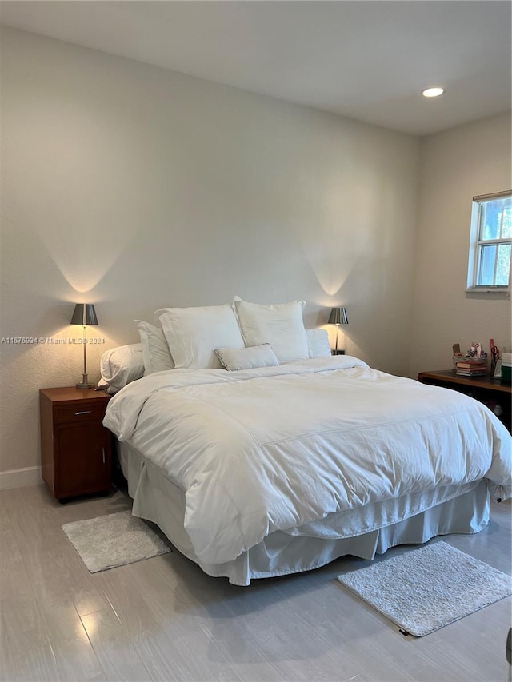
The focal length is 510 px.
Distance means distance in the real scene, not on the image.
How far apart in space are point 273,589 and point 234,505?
1.77 feet

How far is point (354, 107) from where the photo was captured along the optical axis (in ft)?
13.8

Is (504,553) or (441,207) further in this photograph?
(441,207)

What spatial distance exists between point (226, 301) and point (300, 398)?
1.56 meters

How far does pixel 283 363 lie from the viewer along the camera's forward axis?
3568mm

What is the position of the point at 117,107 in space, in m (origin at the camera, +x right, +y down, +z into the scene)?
(-0.92, -1.55, 3.41)

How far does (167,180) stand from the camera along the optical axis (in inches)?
144

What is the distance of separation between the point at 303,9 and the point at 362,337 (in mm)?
2787

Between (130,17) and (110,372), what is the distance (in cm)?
206

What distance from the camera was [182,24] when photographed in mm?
2936

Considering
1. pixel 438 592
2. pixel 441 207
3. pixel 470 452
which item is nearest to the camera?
pixel 438 592

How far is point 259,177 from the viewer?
4.07 m

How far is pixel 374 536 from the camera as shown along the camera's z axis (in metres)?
2.40

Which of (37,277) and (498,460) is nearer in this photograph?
(498,460)

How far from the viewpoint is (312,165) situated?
432 centimetres

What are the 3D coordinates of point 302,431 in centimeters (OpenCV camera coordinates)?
(20, 39, 220)

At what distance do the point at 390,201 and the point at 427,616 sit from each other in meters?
3.74

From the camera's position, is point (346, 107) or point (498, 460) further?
point (346, 107)

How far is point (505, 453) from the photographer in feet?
8.82

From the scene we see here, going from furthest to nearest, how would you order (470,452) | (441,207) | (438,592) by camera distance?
(441,207), (470,452), (438,592)

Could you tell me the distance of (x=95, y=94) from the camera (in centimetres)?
333

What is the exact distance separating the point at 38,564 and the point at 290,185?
10.6 feet

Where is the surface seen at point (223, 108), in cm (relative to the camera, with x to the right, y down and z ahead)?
(-24, -174, 383)
